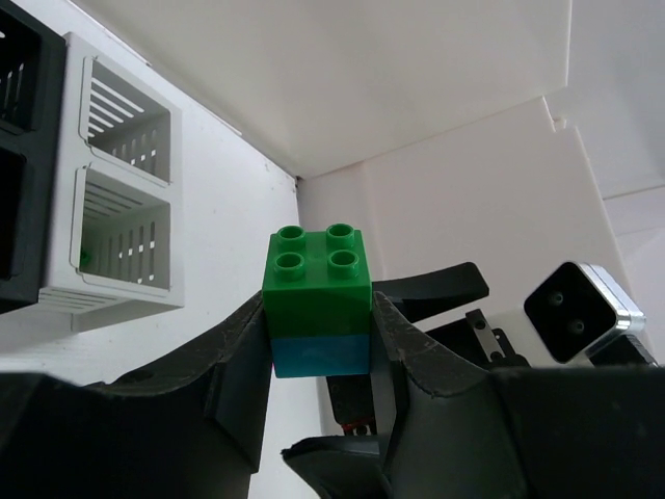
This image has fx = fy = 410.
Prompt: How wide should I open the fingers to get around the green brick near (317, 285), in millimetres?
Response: Approximately 30 mm.

